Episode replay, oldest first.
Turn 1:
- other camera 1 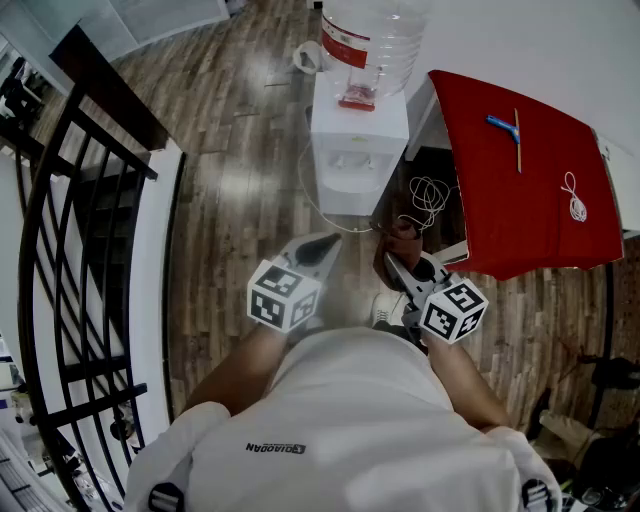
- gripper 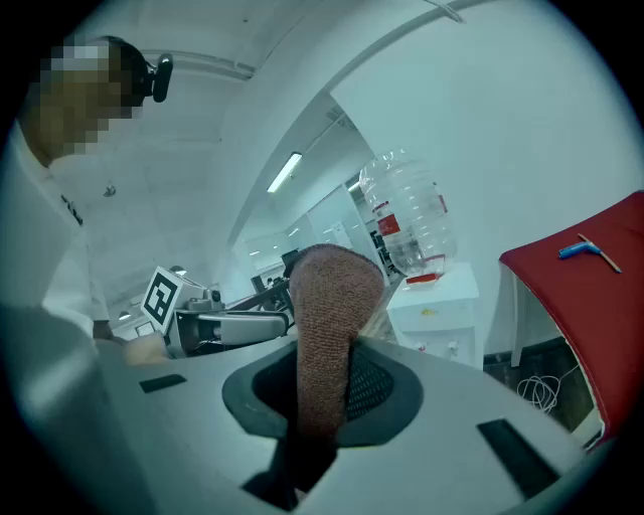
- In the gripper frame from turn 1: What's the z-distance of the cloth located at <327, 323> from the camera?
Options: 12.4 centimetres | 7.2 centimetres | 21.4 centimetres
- 7.2 centimetres
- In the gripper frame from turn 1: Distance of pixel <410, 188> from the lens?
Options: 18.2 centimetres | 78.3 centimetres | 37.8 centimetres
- 37.8 centimetres
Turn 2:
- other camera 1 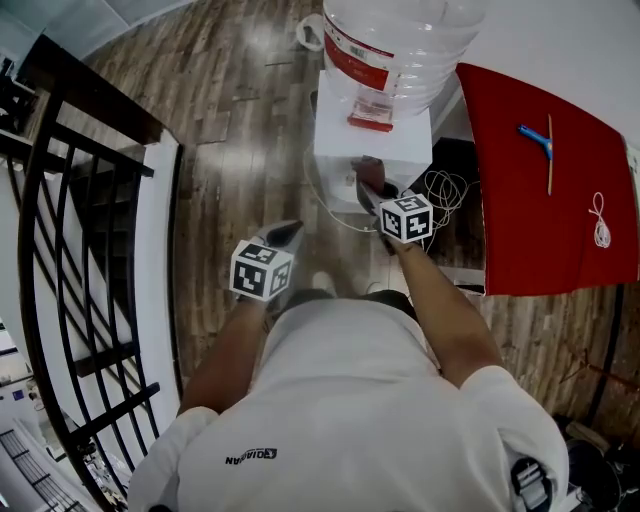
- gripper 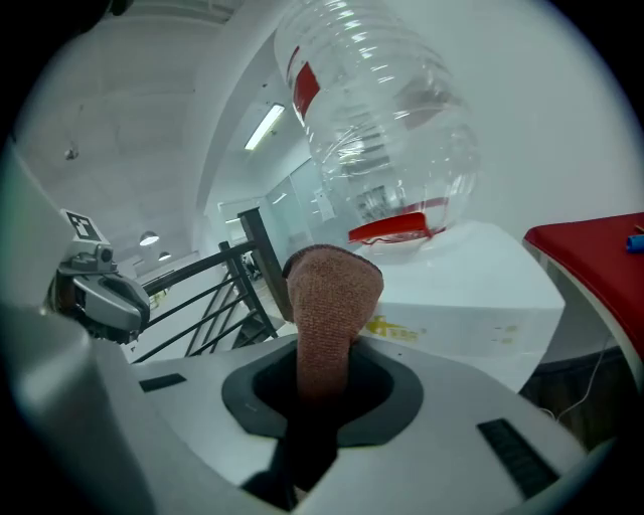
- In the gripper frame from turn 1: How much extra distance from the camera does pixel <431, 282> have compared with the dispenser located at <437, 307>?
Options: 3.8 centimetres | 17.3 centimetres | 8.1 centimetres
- 8.1 centimetres
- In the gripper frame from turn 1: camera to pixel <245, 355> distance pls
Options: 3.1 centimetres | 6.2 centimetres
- 6.2 centimetres
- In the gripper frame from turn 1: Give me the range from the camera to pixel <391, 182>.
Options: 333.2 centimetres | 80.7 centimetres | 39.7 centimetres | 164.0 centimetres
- 39.7 centimetres
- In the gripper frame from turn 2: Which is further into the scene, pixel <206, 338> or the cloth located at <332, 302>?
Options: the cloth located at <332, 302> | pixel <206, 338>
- pixel <206, 338>
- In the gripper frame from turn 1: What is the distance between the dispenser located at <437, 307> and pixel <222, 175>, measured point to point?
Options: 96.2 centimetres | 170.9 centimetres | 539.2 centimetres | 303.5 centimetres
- 303.5 centimetres
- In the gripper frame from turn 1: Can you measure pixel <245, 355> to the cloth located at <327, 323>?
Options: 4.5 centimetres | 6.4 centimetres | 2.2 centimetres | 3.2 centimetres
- 4.5 centimetres
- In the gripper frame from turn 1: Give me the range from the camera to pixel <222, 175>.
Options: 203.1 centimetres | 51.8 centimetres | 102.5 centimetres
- 203.1 centimetres
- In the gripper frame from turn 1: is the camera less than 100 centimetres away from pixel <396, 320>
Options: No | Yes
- Yes
